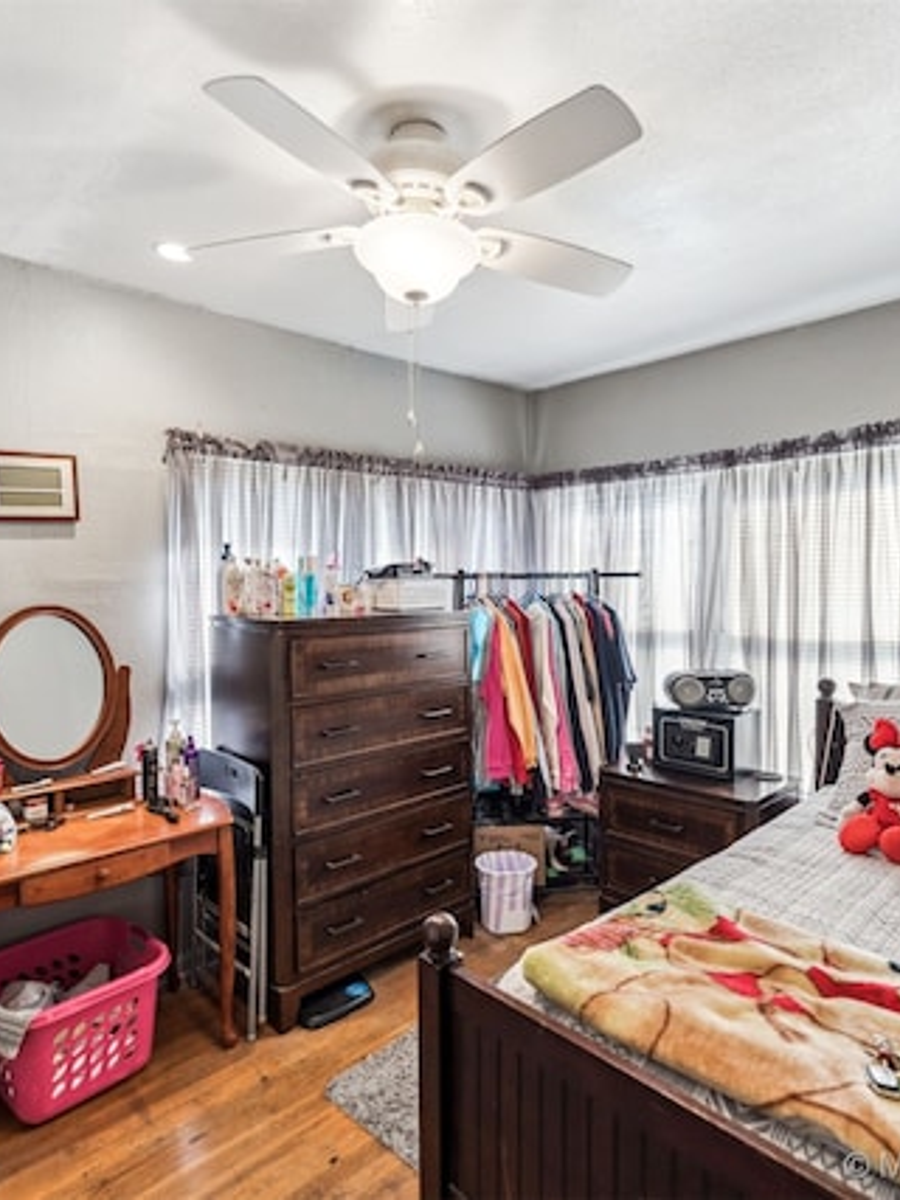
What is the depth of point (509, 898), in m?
2.91
